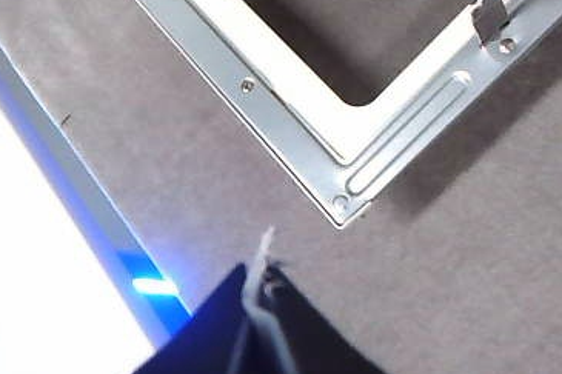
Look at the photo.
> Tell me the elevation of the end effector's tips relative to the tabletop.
about 21.7 centimetres
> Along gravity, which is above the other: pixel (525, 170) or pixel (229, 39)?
pixel (229, 39)
